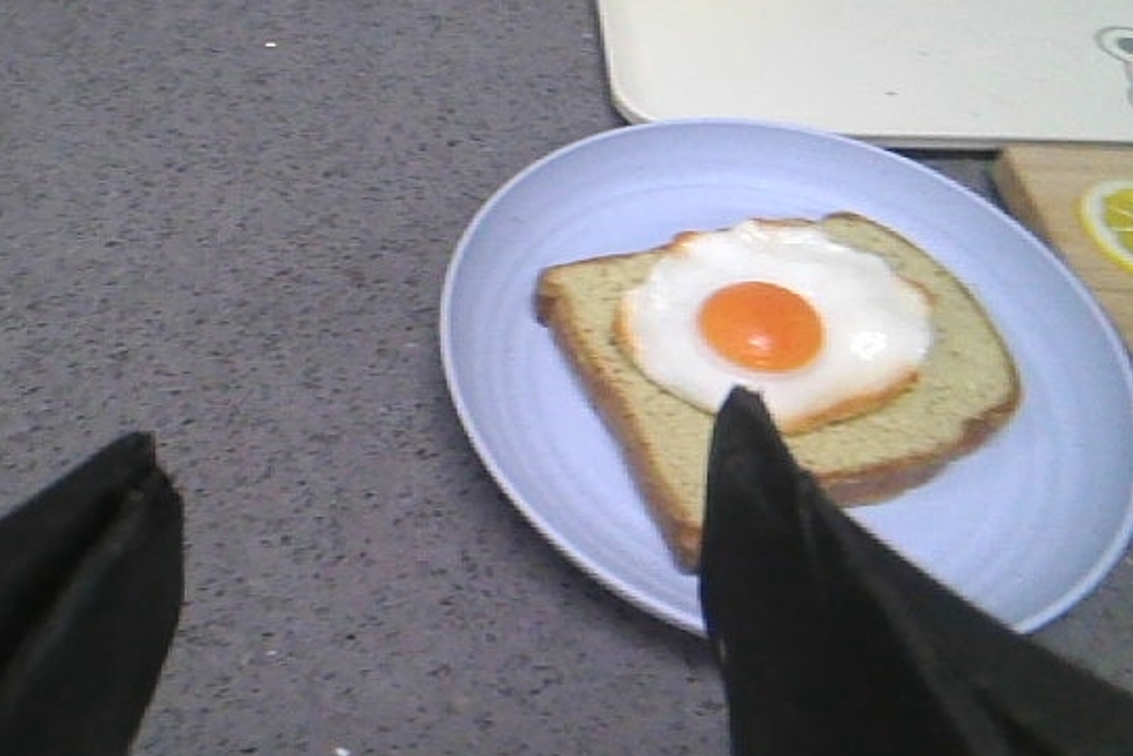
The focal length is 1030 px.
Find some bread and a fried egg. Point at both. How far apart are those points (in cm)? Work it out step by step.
Bread: at (871, 456), depth ~ 31.5 cm
Fried egg: at (773, 309), depth ~ 33.5 cm
Offset in the image plane ~ 5.0 cm
Depth offset = 33.5 - 31.5 = 2.0 cm
Total distance = sqrt(offset in the image plane**2 + depth offset**2) = sqrt(5.0**2 + 2.0**2) = 5.4 cm
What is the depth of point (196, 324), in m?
0.37
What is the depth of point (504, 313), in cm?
36.6
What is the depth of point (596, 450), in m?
0.33
